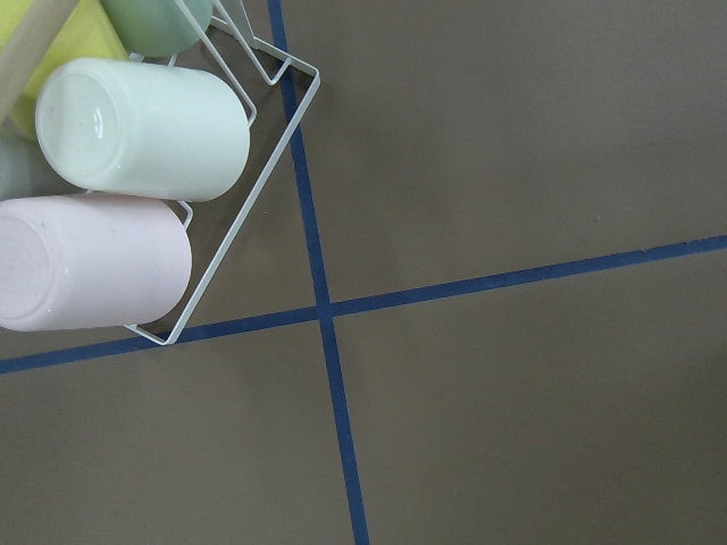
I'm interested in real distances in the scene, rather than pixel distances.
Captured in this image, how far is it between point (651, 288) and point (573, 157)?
0.110 metres

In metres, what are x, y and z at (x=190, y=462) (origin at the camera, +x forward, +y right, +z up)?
(0.367, -0.121, -0.130)

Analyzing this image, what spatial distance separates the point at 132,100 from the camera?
23.0cm

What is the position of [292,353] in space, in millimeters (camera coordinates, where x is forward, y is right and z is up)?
(375, -51, -55)

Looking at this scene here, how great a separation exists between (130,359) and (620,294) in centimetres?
35.2

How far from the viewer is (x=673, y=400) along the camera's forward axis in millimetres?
368

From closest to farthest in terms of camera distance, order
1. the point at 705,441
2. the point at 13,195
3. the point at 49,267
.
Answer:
1. the point at 49,267
2. the point at 13,195
3. the point at 705,441

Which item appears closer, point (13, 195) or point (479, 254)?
point (13, 195)

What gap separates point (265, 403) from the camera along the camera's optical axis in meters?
0.371

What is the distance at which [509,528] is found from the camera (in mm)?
360

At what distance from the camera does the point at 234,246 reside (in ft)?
1.258

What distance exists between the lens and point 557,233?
38.2 centimetres

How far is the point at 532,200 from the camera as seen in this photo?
38.5 cm

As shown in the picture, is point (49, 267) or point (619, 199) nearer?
point (49, 267)

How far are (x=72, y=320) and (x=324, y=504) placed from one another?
0.214 m

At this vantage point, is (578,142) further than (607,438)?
Yes

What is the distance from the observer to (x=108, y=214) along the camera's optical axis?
0.816ft

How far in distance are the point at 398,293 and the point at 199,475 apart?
0.187 m

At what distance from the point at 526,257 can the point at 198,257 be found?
0.237 meters

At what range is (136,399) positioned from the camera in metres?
0.372

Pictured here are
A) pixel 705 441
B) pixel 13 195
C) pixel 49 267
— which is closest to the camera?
pixel 49 267

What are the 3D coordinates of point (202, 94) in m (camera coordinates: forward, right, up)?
(0.271, -0.083, 0.093)

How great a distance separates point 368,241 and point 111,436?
227 millimetres
